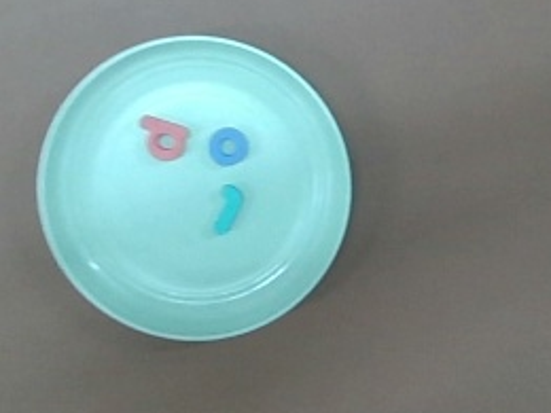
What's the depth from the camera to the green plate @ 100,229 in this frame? Roughly 0.539m
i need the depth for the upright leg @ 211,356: Not visible
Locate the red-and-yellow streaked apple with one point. Not in view
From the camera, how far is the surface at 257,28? Roughly 0.531m
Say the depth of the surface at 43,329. Roughly 0.561m
